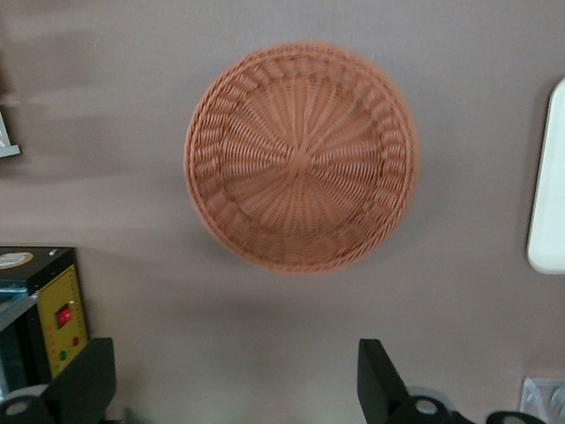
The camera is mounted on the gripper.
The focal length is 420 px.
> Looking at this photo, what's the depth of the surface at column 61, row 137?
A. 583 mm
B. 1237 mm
A. 583 mm
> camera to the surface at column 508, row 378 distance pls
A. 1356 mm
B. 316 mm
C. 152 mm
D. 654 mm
D. 654 mm
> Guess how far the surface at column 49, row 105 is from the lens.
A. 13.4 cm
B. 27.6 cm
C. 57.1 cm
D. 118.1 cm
C. 57.1 cm
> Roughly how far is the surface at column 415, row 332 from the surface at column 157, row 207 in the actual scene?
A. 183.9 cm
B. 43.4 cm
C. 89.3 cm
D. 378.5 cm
B. 43.4 cm
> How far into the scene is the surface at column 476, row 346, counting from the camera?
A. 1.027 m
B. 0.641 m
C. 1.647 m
B. 0.641 m
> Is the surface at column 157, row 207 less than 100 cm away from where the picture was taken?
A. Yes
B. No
A. Yes
